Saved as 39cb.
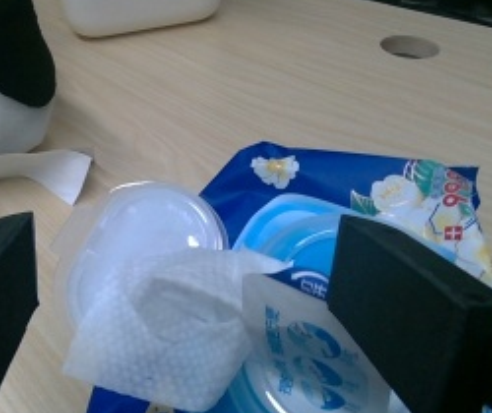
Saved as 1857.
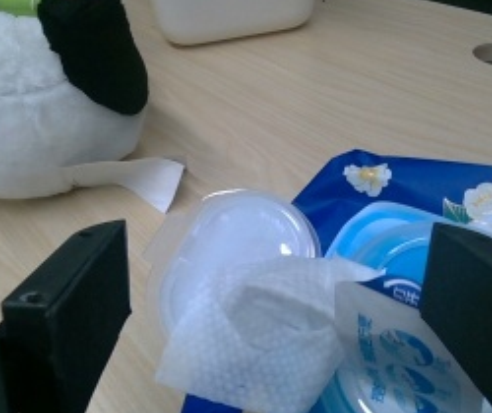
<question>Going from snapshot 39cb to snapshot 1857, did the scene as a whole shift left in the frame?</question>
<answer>no</answer>
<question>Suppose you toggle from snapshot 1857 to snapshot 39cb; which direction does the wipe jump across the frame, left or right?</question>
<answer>left</answer>
